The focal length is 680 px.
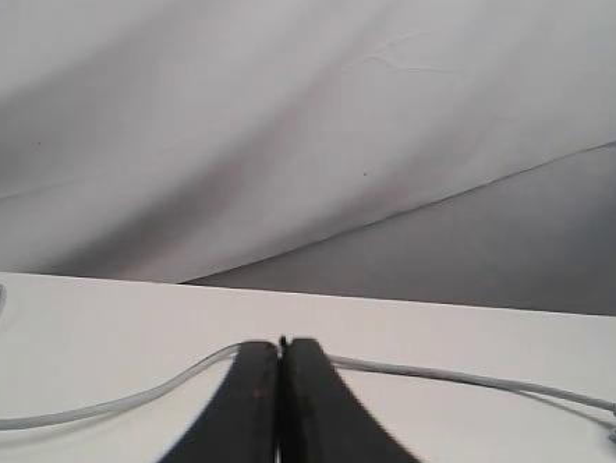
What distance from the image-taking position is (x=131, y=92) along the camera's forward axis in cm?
70.9

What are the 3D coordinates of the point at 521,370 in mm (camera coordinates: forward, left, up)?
(591, -180, -117)

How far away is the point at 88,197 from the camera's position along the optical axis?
0.740m

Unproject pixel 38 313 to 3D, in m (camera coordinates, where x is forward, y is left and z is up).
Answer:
(0.580, 0.232, -0.070)

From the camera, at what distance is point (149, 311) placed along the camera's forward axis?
1.991 feet

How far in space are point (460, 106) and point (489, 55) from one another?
2.47 inches

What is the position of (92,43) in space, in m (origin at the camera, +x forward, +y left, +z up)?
(0.683, 0.217, 0.188)

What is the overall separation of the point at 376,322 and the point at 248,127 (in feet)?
0.852

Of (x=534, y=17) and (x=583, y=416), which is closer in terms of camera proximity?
(x=583, y=416)

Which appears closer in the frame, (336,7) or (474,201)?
(336,7)

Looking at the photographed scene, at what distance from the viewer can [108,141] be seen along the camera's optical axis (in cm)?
72.3

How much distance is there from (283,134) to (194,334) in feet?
0.927

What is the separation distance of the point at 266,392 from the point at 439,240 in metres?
0.798

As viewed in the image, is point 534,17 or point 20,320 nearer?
point 20,320

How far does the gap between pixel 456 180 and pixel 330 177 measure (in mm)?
155

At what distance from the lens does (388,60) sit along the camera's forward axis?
2.495 ft

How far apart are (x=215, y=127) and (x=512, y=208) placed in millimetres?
382

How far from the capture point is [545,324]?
689mm

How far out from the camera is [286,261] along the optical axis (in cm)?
85.0

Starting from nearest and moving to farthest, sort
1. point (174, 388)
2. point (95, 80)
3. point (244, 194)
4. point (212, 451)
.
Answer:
point (212, 451), point (174, 388), point (95, 80), point (244, 194)

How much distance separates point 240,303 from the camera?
0.642 meters

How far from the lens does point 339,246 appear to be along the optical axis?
33.62 inches

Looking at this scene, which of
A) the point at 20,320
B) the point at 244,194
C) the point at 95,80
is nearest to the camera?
the point at 20,320
